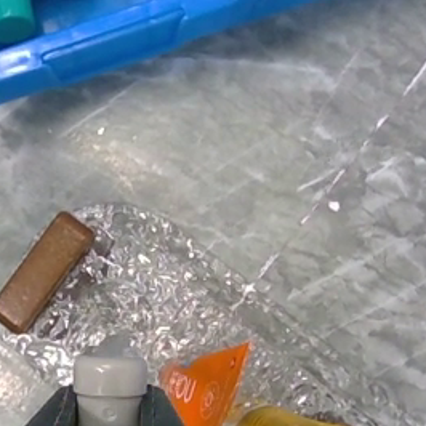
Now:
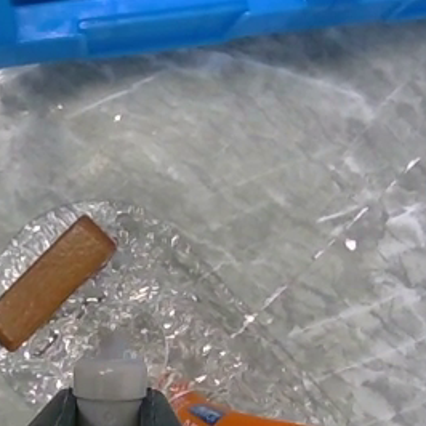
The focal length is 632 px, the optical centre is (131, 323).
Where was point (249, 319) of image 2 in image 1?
[247, 289]
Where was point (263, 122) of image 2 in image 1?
[231, 110]
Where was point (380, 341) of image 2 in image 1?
[380, 292]
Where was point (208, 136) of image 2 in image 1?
[184, 132]
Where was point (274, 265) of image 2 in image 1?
[263, 235]
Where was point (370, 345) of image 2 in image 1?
[370, 296]
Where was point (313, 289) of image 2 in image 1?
[304, 252]
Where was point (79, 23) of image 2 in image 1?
[42, 56]
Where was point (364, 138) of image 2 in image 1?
[330, 107]
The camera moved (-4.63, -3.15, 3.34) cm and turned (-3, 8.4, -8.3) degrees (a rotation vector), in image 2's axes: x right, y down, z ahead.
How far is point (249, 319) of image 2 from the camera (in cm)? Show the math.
Match in image 1: (247, 289)
Lens distortion: small
With the camera's turn undone = (247, 289) rotated by (3, -8.4, 8.3) degrees = (160, 267)
Parallax in x = 160 - 249 = -89 px
Pixels from centre = 160 - 131 = 29 px
Depth = (focal length × move right - pixels from centre × move ahead) / parallax = (632 × (-4.63) - 29 × 3.34) / (-89) = (-2926.16 - 96.86) / (-89) = -3023.02 / (-89) = 34.0 cm
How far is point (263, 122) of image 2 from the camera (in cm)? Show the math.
Match in image 1: (231, 110)
Lens distortion: small
With the camera's turn undone = (231, 110) rotated by (3, -8.4, 8.3) degrees = (171, 86)
Parallax in x = 171 - 263 = -92 px
Pixels from centre = 171 - 131 = 40 px
Depth = (focal length × move right - pixels from centre × move ahead) / parallax = (632 × (-4.63) - 40 × 3.34) / (-92) = (-2926.16 - 133.6) / (-92) = -3059.76 / (-92) = 33.3 cm
